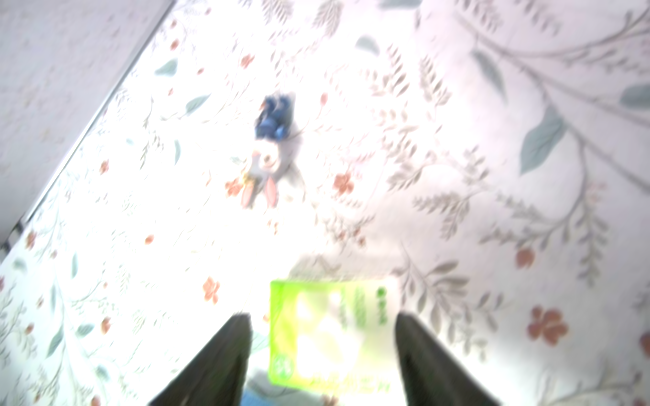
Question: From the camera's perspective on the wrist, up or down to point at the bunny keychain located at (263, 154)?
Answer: Up.

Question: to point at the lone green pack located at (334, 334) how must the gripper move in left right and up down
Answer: Right 6 mm, down 21 mm.

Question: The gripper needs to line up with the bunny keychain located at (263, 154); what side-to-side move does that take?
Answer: Left 39 mm.

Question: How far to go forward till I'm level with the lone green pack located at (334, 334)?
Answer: 12 mm.

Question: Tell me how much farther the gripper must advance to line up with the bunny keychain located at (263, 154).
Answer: 80 mm.

